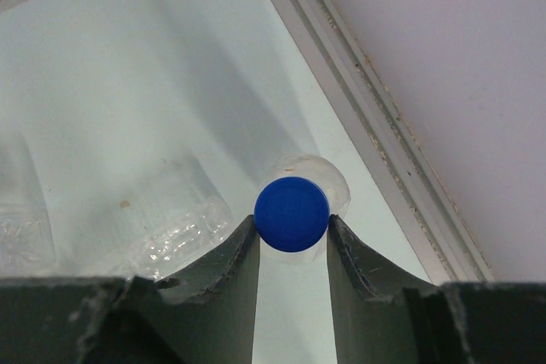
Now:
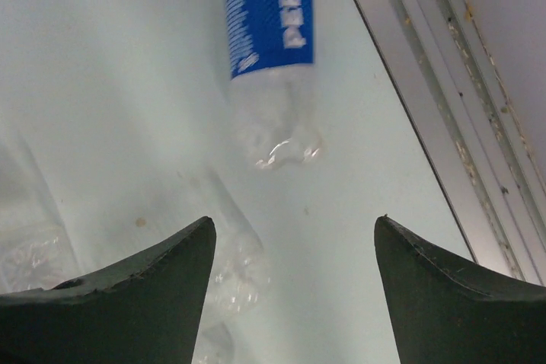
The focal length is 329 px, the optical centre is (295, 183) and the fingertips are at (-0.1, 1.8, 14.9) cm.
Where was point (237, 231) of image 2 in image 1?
[211, 203]
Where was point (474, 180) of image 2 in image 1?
[385, 161]
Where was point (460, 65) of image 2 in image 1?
[368, 92]
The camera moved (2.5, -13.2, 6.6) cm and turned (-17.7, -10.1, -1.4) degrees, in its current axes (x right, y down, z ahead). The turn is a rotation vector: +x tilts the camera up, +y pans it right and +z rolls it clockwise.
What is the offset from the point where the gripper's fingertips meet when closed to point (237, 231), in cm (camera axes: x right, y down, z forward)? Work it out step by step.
Same point in image 1: (211, 203)
Lens distortion: small
Corrected for the turn = (211, 203) rotated by (17.7, 10.1, 1.4) degrees = (270, 99)
Disparity in y = 99 - 231 = -132 px
Pixels from centre = 99 - 183 = -84 px
Depth = (focal length * move down - pixels from centre * move ahead) / disparity = (329 * (-13.2) - (-84) * 6.6) / (-132) = (-4342.8 - (-554.4)) / (-132) = -3788.4 / (-132) = 28.7 cm
Right of the camera = (x - centre x) * depth / focal length = (237 - 295) * 28.7 / 329 = -5.1 cm
Down from the camera = (y - centre y) * depth / focal length = (231 - 183) * 28.7 / 329 = 4.2 cm
Offset = (right, down, depth) - fingertips = (-5.1, 4.2, 28.7) - (-0.1, 1.8, 14.9) = (-5.0, 2.4, 13.8) cm
Between the fingers? no
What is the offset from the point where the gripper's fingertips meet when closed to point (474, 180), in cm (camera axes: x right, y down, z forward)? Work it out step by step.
Same point in image 1: (385, 161)
Lens distortion: small
Corrected for the turn = (385, 161) rotated by (17.7, 10.1, 1.4) degrees = (463, 51)
Disparity in y = 51 - 180 = -129 px
Pixels from centre = 51 - 183 = -132 px
Depth = (focal length * move down - pixels from centre * move ahead) / disparity = (329 * (-13.2) - (-132) * 6.6) / (-129) = (-4342.8 - (-871.2)) / (-129) = -3471.6 / (-129) = 26.9 cm
Right of the camera ≈ 14.8 cm
Down from the camera ≈ -0.3 cm
Offset = (right, down, depth) - fingertips = (14.8, -0.3, 26.9) - (-0.1, 1.8, 14.9) = (14.9, -2.1, 12.0) cm
Between the fingers? no
